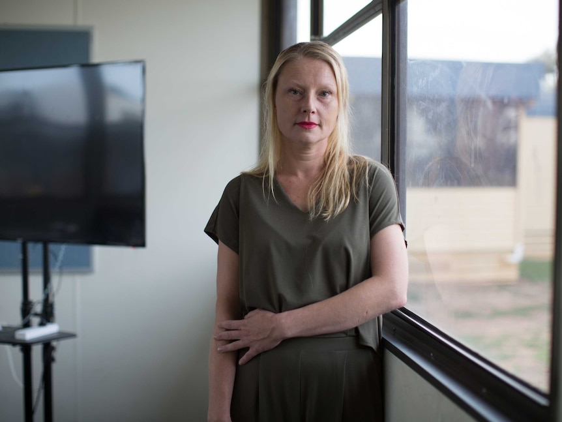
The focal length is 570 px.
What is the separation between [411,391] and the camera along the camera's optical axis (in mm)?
1311

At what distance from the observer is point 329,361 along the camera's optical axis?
1.32 m

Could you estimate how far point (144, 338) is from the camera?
320cm

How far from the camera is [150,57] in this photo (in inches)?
123

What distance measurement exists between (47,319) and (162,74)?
1.46m

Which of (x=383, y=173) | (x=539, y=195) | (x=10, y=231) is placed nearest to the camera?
(x=539, y=195)

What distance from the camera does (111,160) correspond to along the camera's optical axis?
2361 millimetres

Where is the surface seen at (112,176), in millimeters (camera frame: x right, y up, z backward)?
(-696, 143, -2354)

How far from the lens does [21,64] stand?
305 centimetres

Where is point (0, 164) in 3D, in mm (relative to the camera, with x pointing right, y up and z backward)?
(-1228, 206, -2500)

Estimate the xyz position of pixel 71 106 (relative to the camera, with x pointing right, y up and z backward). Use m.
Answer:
(-0.89, 0.44, -2.42)

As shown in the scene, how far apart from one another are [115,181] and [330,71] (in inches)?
50.6

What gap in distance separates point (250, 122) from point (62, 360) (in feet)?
5.55

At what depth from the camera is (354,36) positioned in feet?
6.86

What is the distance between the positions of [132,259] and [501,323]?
7.80 ft

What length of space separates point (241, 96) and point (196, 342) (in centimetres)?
142

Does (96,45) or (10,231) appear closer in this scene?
(10,231)

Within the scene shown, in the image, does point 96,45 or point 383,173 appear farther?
point 96,45

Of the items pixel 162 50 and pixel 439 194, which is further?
pixel 162 50

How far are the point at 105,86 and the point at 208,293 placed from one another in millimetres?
1354

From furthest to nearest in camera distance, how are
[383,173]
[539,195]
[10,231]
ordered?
[10,231]
[383,173]
[539,195]

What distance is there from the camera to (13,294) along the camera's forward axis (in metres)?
3.10

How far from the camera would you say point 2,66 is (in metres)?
3.05
